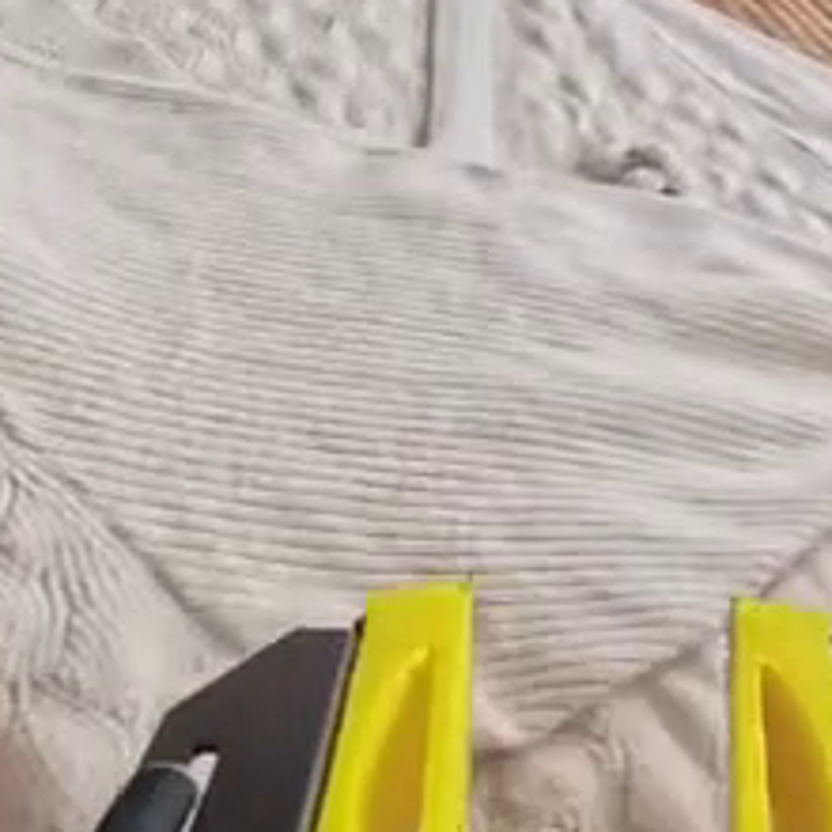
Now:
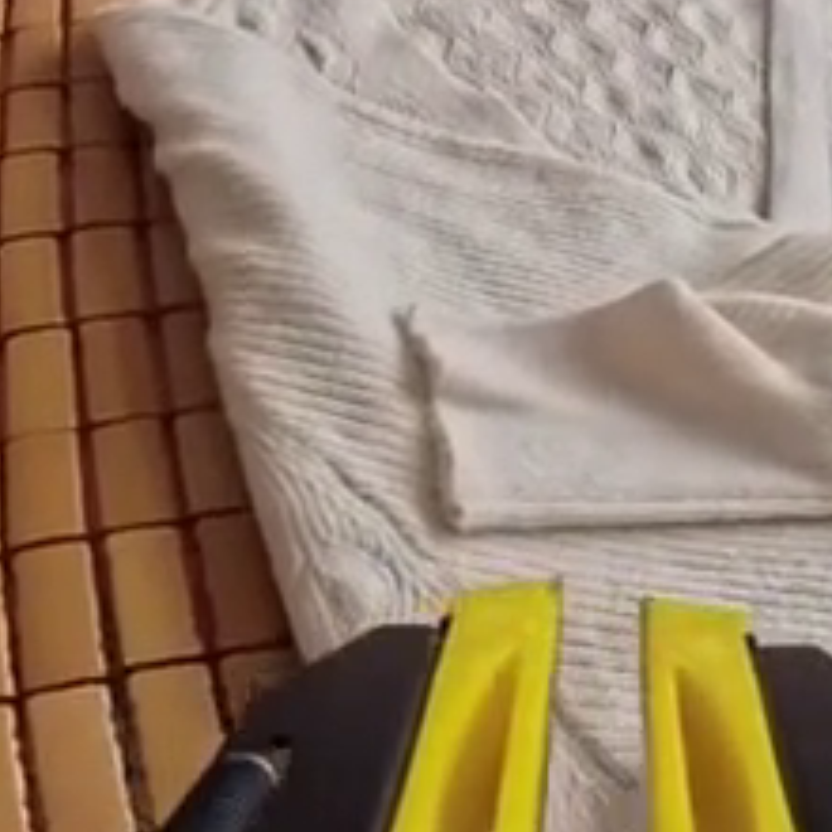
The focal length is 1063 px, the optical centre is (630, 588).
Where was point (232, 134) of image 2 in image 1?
out of view
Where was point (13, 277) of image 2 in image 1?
out of view
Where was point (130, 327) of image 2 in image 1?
out of view
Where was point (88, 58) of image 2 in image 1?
out of view
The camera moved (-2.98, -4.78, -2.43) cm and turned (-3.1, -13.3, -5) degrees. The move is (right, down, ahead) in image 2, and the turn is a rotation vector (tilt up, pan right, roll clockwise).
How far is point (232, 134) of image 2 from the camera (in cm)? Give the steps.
Same point in image 1: out of view, so can't triangulate
Estimated depth: about 32.2 cm
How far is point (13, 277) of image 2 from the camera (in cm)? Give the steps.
Same point in image 1: out of view, so can't triangulate
Estimated depth: about 31.8 cm
